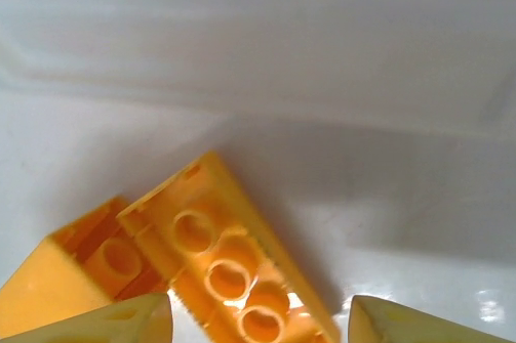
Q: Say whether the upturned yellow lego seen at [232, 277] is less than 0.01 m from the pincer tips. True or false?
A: false
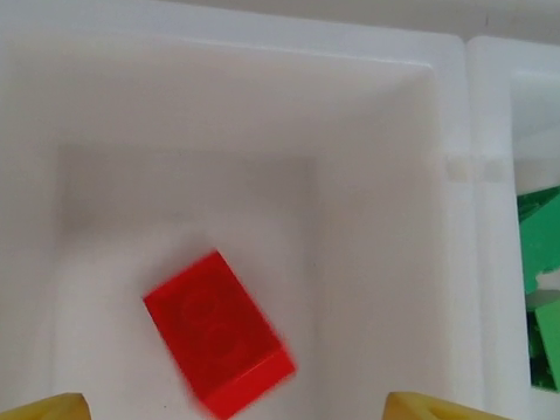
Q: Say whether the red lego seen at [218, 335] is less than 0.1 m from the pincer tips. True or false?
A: true
